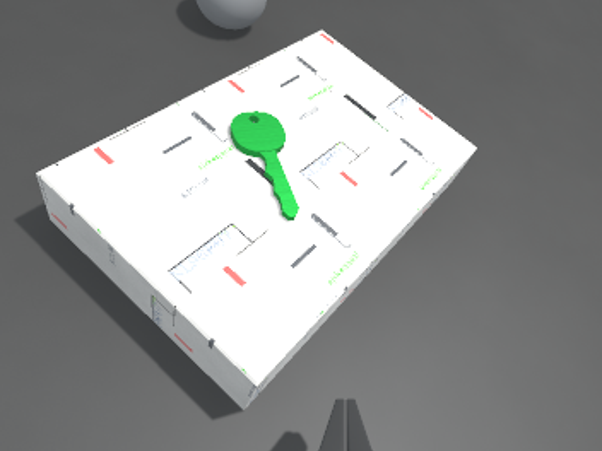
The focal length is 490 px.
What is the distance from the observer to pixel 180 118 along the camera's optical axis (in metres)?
0.194

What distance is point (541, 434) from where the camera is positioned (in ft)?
0.614

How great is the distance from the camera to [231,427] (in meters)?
0.167

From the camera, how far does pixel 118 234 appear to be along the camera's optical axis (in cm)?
16.2

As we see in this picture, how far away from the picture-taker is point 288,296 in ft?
0.535

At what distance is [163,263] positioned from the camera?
0.160m

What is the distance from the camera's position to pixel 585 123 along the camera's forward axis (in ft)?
1.017

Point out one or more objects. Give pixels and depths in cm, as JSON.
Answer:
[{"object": "box", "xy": [226, 219], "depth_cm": 17.4}, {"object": "key", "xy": [265, 147], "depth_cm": 19.1}]

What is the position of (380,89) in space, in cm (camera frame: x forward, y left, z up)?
(23.2, -3.9, 6.5)

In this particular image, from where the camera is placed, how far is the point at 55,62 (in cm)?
23.4
